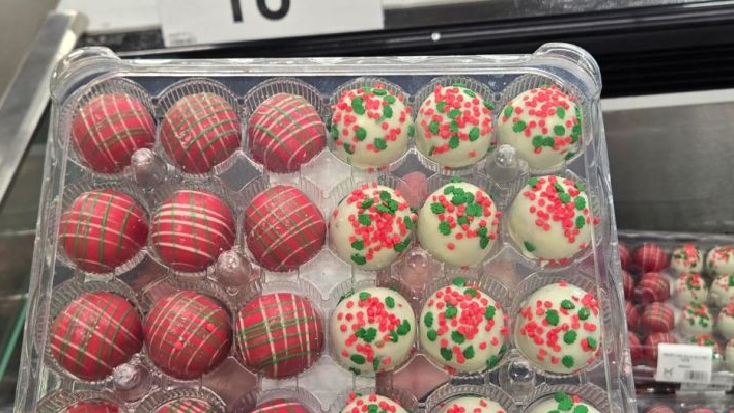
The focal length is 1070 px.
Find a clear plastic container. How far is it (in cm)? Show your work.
Position in the image: (317, 288)
Edge pixels: (32, 304), (618, 278)
Apparent size = sqrt((618 - 32)^2 + (304 - 278)^2) = 587 px
True size: about 27.9 cm
Distance from the camera = focal length * true size / apparent size = 1070 * 27.9 / 587 = 50.9 cm
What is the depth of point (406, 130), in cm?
53.7
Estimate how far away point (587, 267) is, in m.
0.52
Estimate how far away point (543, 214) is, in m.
0.51
